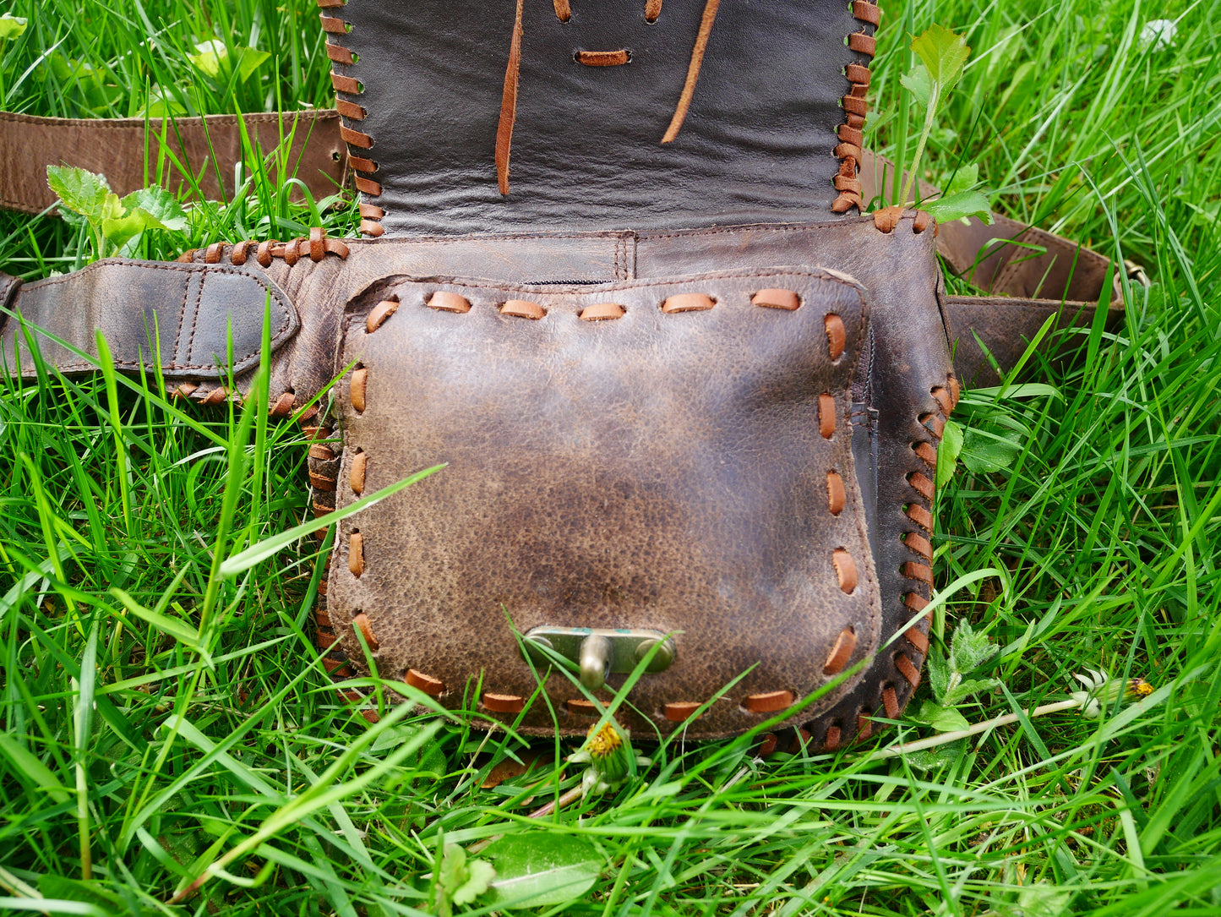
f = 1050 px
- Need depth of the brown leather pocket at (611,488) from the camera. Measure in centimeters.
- Its depth is about 27.3 cm.
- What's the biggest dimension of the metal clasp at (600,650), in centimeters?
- Probably 3.9 cm.
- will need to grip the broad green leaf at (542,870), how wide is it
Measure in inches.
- Close to 0.7 in.
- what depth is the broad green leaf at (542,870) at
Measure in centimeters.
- Somewhere near 26.1 cm.
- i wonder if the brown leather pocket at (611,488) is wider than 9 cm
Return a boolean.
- true
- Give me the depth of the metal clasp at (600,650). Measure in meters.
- 0.267 m from the camera.
